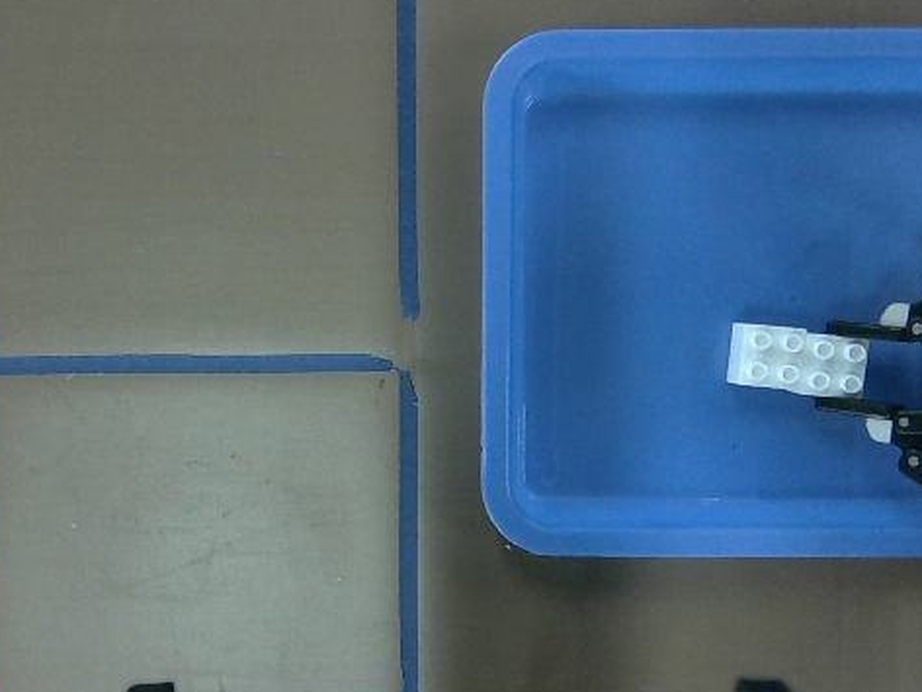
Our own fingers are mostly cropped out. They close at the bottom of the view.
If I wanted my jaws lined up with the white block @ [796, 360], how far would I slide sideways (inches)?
7.7 inches to the right

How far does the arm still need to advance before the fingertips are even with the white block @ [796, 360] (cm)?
approximately 31.3 centimeters

